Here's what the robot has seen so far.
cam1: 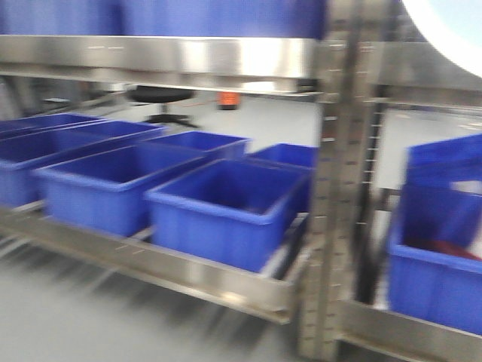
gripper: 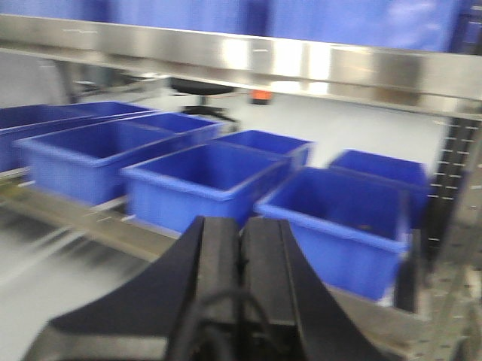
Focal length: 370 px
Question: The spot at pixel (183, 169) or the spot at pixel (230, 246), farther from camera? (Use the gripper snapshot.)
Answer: The spot at pixel (183, 169).

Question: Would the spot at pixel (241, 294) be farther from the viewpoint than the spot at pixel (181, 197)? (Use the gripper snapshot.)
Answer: No.

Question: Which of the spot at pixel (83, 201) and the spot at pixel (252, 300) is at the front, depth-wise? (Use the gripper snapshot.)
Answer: The spot at pixel (252, 300).

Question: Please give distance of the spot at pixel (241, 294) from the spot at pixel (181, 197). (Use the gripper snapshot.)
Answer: 926 millimeters.

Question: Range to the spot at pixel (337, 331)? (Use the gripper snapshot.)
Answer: 71 millimeters.

